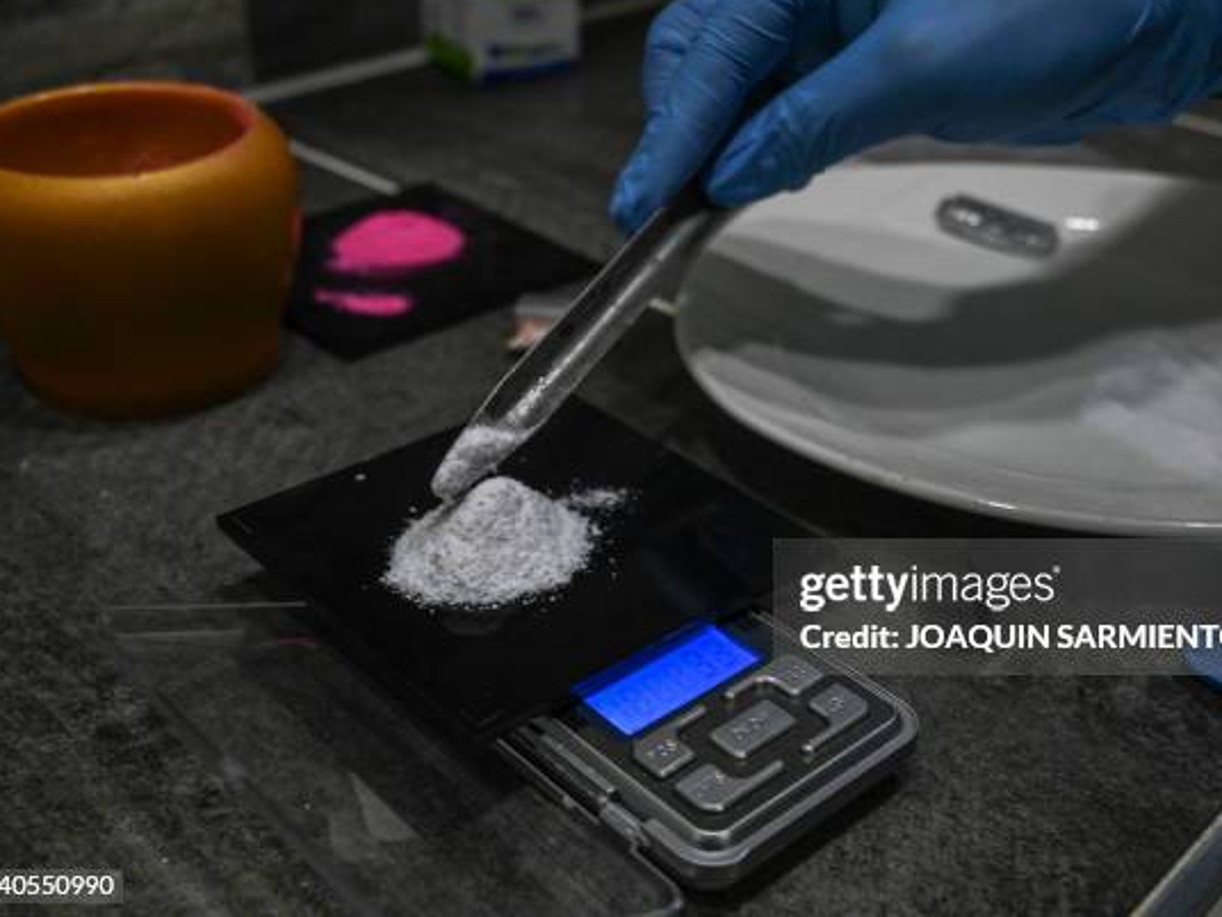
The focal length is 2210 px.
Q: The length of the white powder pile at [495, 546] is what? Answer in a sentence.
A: The longest measurement of the white powder pile at [495, 546] is around 2 in.
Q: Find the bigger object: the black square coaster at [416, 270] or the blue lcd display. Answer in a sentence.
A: Size-wise, of the black square coaster at [416, 270] and the blue lcd display, the bigger one is the black square coaster.
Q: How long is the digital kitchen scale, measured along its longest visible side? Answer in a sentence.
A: The true length of the digital kitchen scale, not its pixel size, is 6 in.
